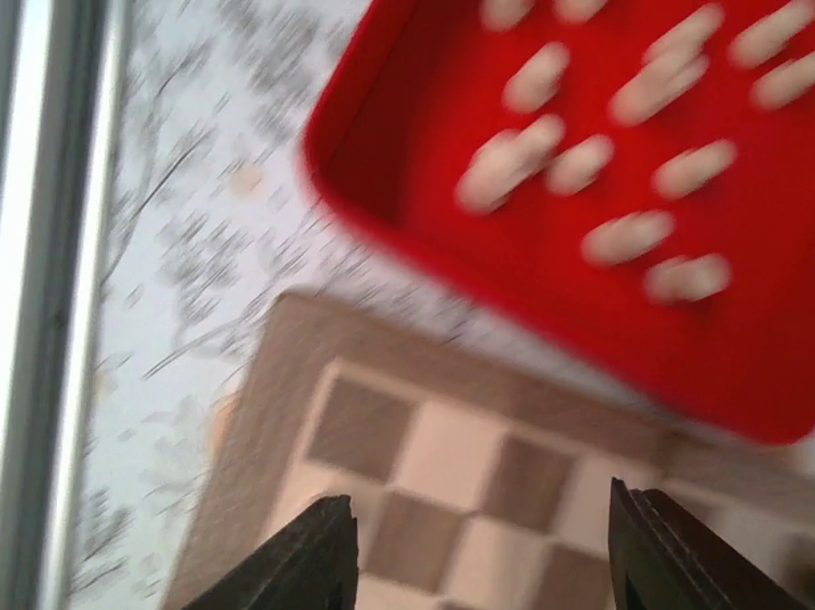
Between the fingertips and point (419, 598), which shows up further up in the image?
the fingertips

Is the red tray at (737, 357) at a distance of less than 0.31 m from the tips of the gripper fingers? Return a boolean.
true

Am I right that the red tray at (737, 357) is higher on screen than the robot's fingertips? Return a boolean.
true

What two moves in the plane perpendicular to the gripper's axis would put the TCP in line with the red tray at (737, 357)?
right by 0.098 m; down by 0.040 m

